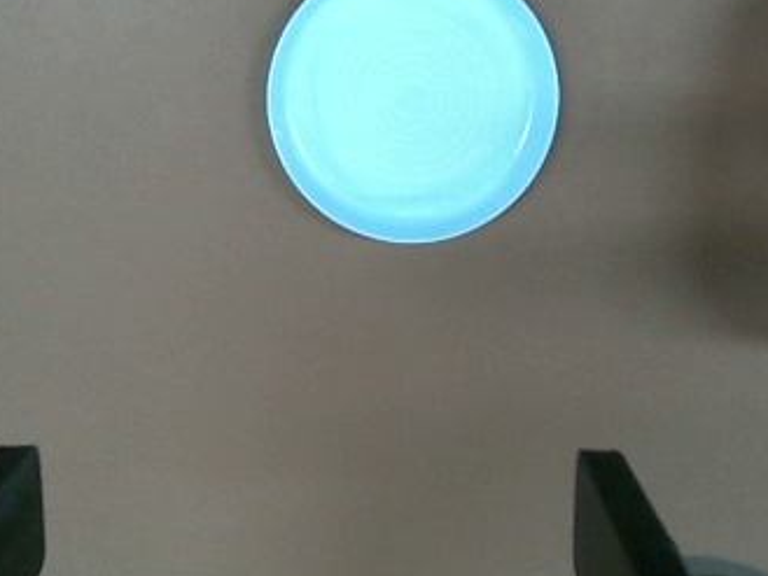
Q1. if the hand moves 34 cm straight ahead, does it still fall short of the blue plate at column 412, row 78
a: Yes b: No
A1. a

Q2. I'd like to know the vertical offset, gripper frame, from my fingers' line to the blue plate.
a: 7.7 cm down b: 7.7 cm up
A2. b

Q3. Is the blue plate further left than the gripper is?
a: No b: Yes
A3. a

